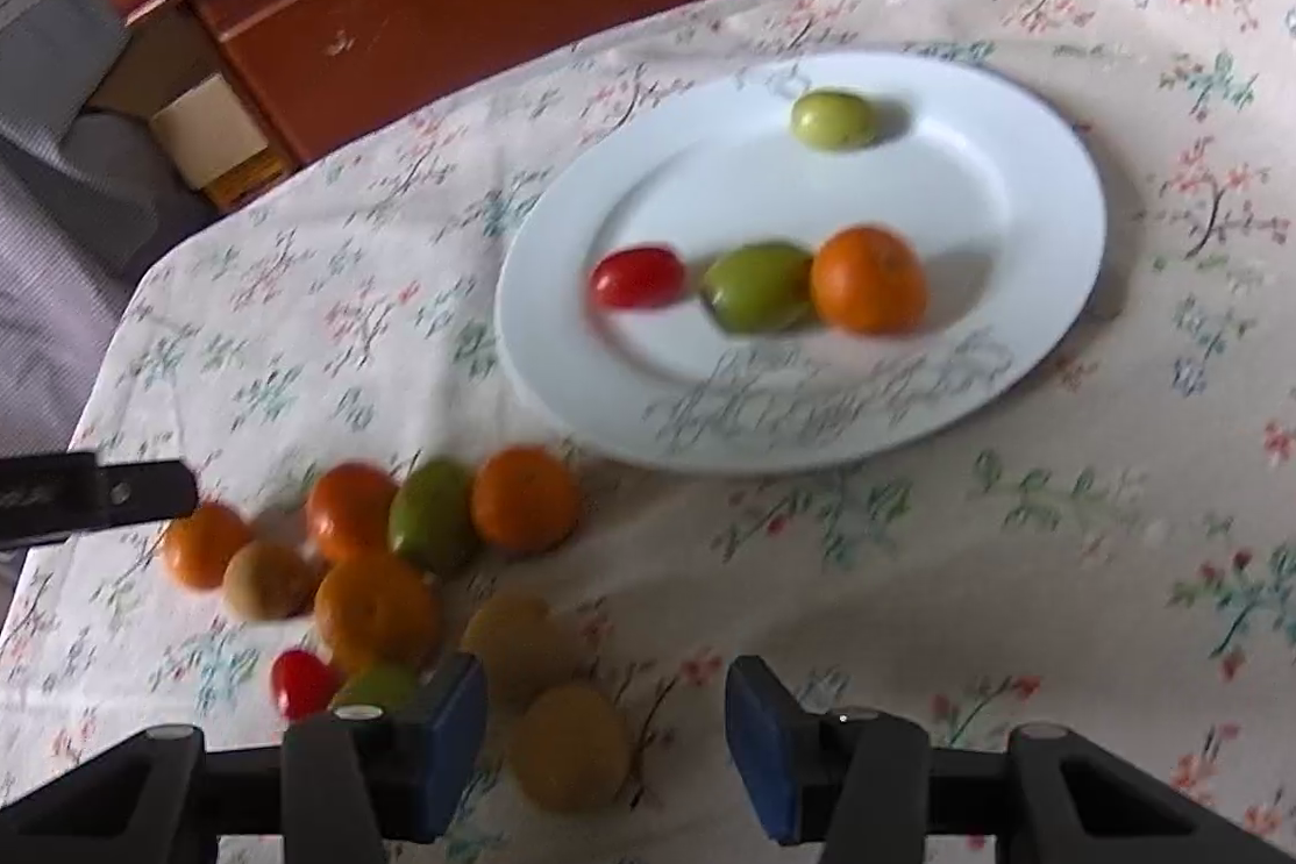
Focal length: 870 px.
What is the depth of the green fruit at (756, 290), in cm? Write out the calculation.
Actual span ~ 2.6 cm
Edges: (752, 244), (761, 332)
Span in the image = sqrt((761 - 752)**2 + (332 - 244)**2) = 88 px
Depth = focal length * actual span / span in the image = 870 * 2.6 / 88 = 25.7 cm
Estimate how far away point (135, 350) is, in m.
0.429
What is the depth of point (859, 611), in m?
0.195
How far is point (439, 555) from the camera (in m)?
0.239
